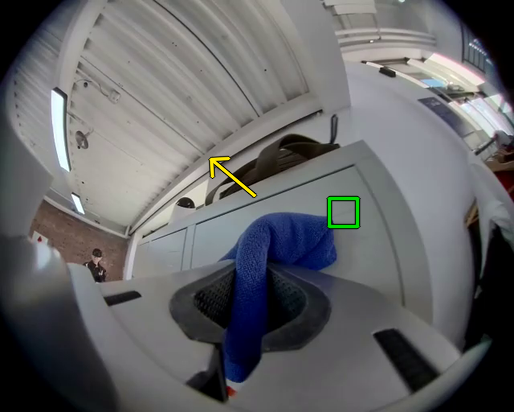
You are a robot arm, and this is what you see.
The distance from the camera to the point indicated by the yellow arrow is 114.7 centimeters.
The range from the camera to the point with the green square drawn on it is 9.8 centimeters.
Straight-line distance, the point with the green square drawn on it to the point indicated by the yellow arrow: 125.9 centimeters.
